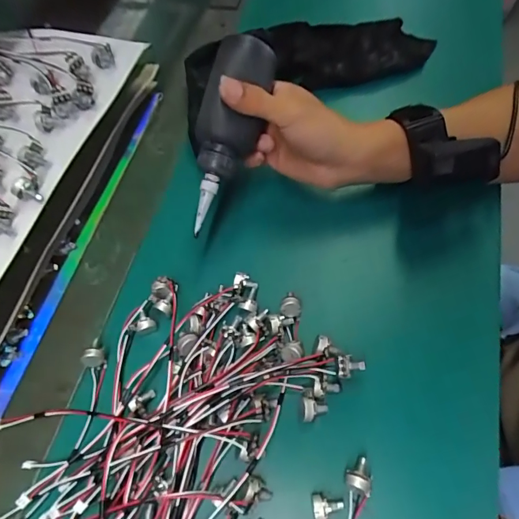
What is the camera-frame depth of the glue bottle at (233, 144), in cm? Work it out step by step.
Edges: (251, 32), (196, 236)
Actual span across the line of sight ~ 16.4 cm
Span in the image = sqrt((251 - 196)**2 + (236 - 32)**2) = 211 px
Focal length ~ 420 px
Distance = focal length * actual span / span in the image = 420 * 16.4 / 211 = 32.6 cm
